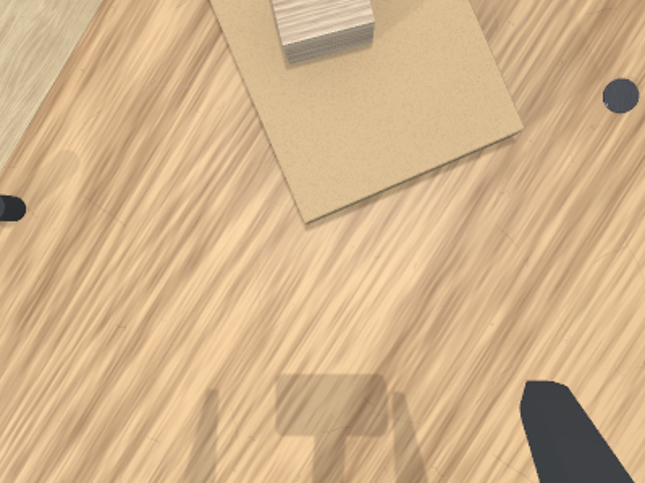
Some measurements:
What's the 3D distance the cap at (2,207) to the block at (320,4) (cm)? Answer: 23.5 centimeters
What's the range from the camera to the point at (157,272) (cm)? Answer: 42.8 centimeters
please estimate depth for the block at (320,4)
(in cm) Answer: 35.4 centimeters
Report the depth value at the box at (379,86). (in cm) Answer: 39.1 centimeters
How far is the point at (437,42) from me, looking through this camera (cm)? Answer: 38.9 centimeters
